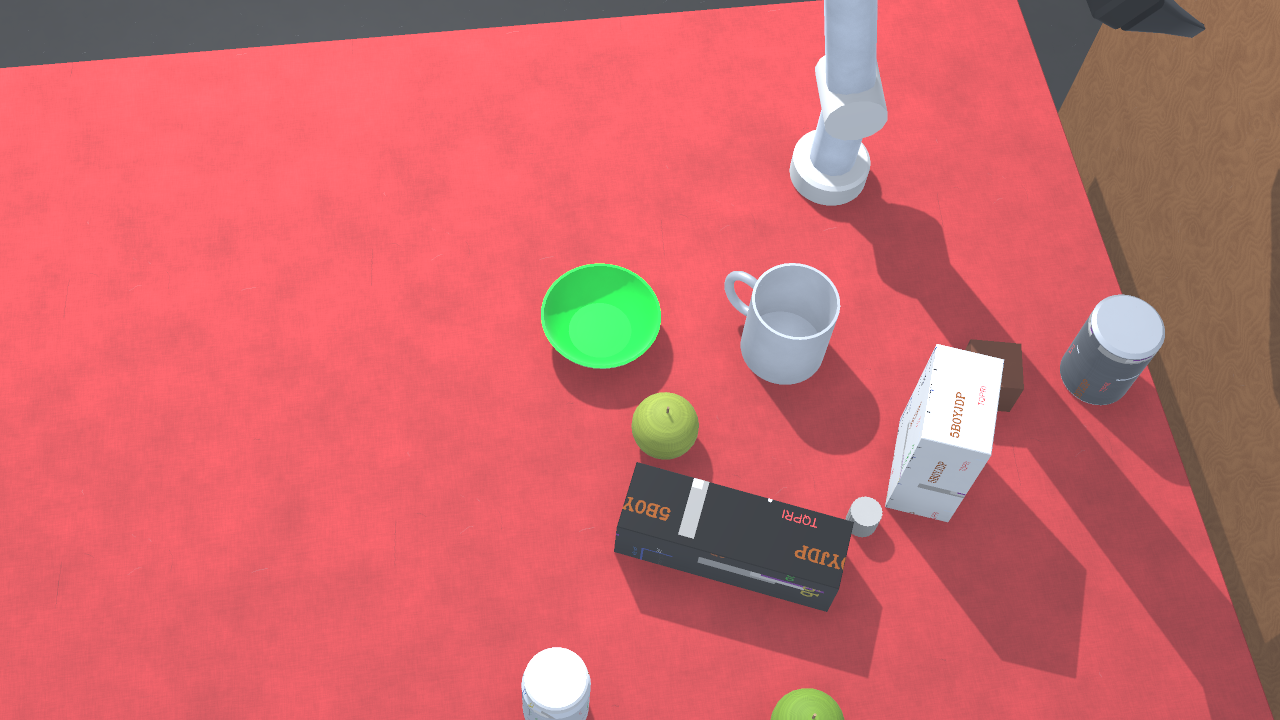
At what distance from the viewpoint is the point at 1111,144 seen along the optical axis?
194.4 centimetres

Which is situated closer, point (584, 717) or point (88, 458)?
point (584, 717)

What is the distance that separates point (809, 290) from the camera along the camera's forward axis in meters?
1.520

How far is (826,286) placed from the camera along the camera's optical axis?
1491mm

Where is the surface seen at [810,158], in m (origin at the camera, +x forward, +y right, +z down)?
(1.627, 0.188, -0.223)

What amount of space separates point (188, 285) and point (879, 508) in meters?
0.751

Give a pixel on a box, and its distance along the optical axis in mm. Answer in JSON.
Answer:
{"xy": [945, 433], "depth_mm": 1334}

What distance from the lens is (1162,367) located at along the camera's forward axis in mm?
1872

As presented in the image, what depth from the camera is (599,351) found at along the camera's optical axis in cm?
153.5

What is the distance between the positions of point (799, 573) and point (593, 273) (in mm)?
396

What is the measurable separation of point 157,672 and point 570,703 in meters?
0.395

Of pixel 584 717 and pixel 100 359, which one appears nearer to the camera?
pixel 584 717

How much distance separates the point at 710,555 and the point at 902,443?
23.2 centimetres

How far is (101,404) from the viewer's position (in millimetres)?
1479

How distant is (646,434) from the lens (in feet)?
4.730

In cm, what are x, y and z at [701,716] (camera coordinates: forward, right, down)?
(136.4, 5.7, 33.0)

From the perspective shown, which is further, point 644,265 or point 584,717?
point 644,265

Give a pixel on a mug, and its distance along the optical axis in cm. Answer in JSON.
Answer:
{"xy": [790, 313], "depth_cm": 157.0}

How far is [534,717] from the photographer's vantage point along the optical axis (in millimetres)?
1297
